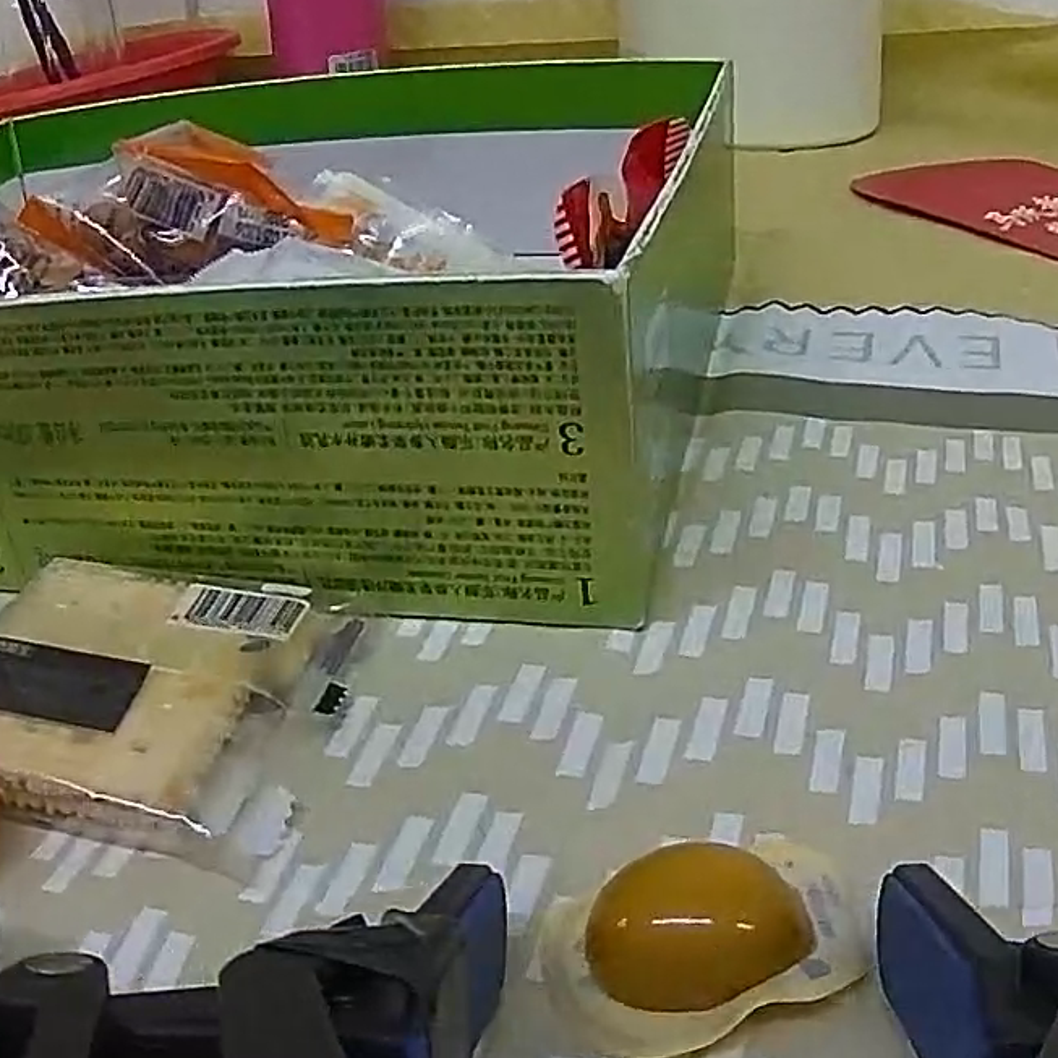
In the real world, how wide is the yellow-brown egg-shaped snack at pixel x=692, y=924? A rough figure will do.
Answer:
About 0.03 m across.
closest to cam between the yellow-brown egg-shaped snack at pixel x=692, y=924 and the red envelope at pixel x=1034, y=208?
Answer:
The yellow-brown egg-shaped snack is the nearer one.
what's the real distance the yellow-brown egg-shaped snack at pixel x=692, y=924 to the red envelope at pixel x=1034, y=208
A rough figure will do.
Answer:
Roughly 0.39 m in a straight line.
